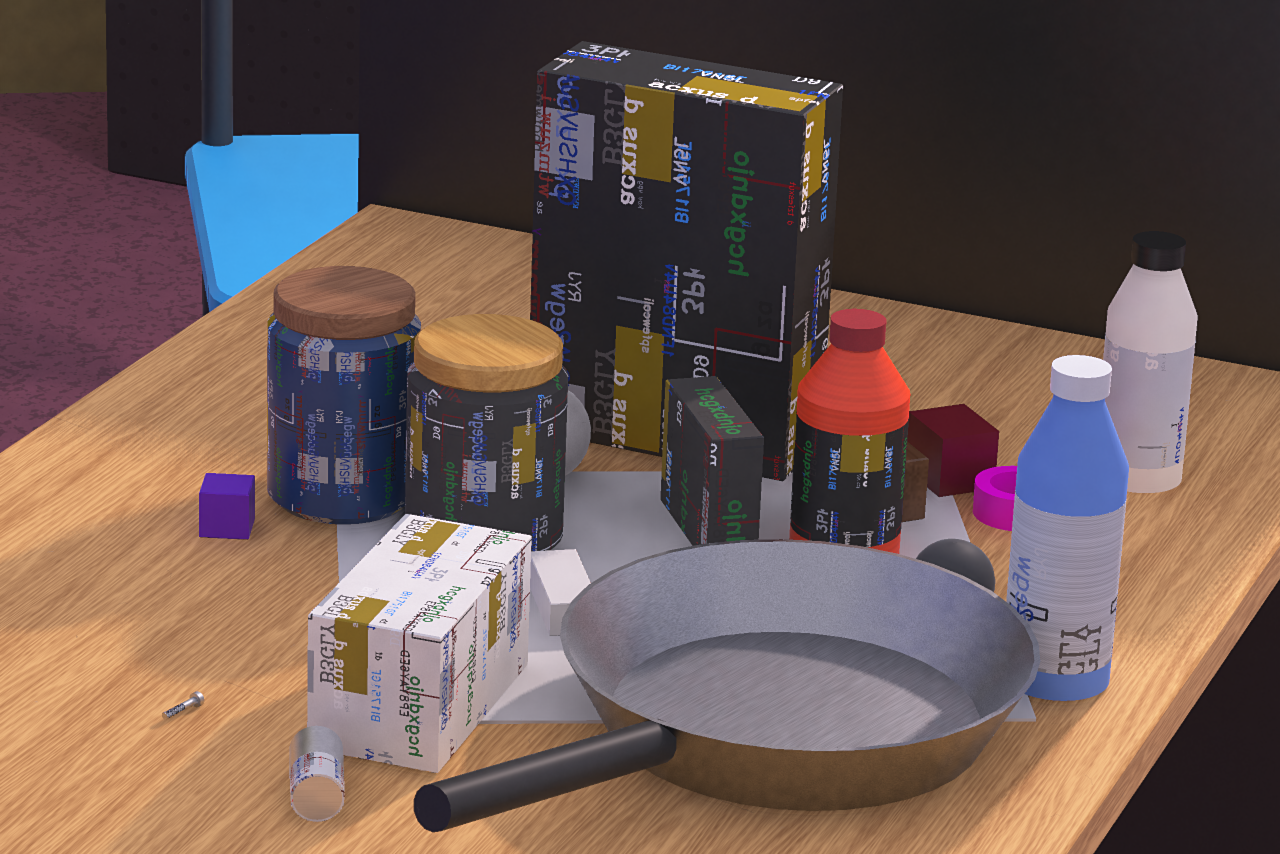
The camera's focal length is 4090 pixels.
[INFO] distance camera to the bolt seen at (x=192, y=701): 2.05 m
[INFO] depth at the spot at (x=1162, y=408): 2.33 m
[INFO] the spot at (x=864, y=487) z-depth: 2.21 m
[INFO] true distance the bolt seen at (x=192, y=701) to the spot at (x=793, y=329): 0.44 m
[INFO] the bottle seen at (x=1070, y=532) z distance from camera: 2.06 m
